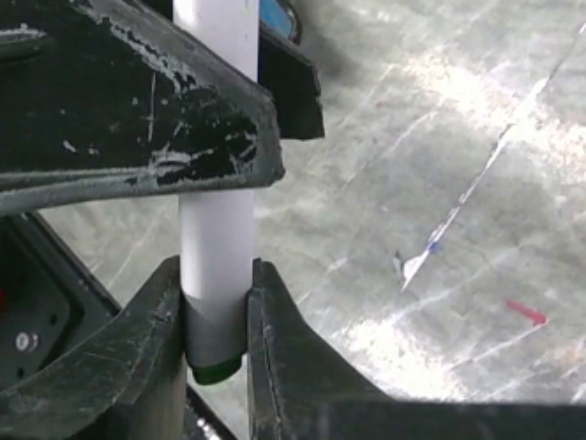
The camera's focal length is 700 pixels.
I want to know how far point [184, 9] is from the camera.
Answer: 10 cm
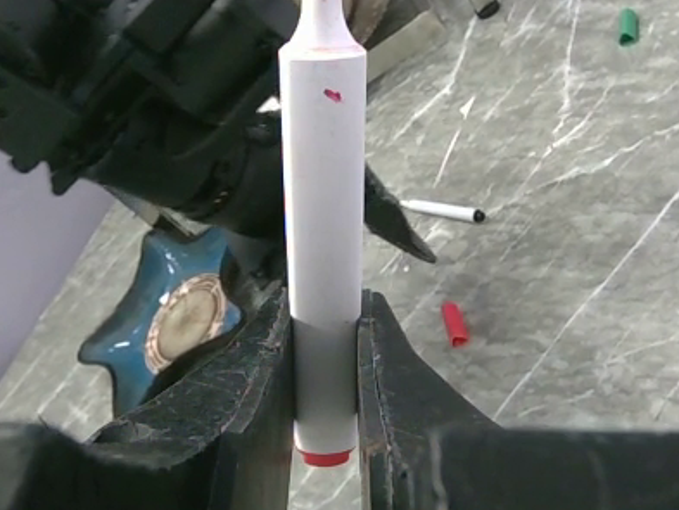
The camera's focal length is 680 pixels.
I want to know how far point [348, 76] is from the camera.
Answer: 10 cm
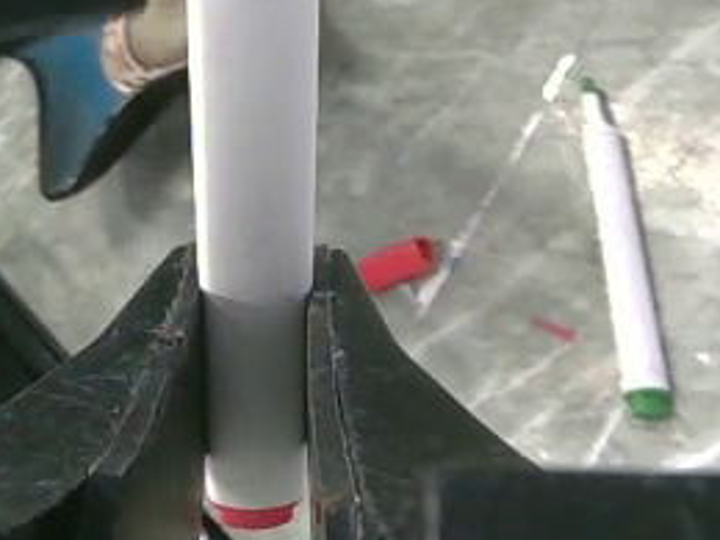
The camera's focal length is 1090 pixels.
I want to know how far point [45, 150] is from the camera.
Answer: 48 cm
